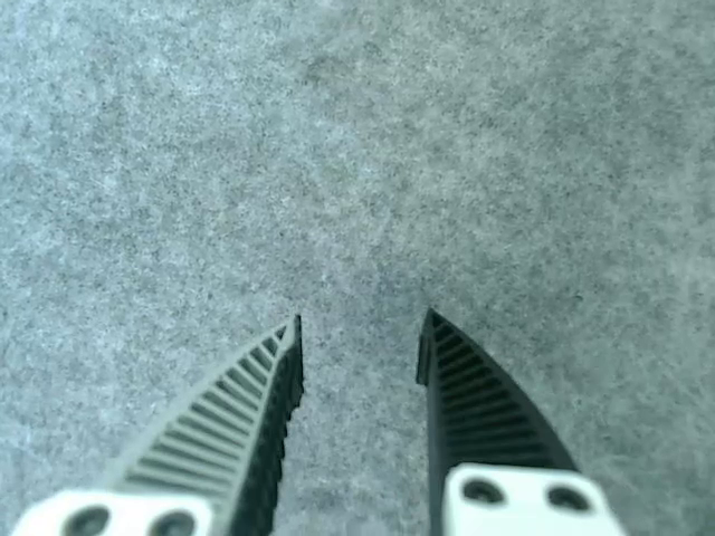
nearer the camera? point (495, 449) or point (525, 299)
Point (495, 449).
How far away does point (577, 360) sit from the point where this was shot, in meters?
0.17 m.
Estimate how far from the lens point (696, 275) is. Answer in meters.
0.17 m.
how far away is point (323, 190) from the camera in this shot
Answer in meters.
0.16 m.
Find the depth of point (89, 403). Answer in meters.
0.16 m.
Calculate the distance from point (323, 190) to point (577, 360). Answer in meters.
0.10 m.
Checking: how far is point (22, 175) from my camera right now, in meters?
0.16 m.
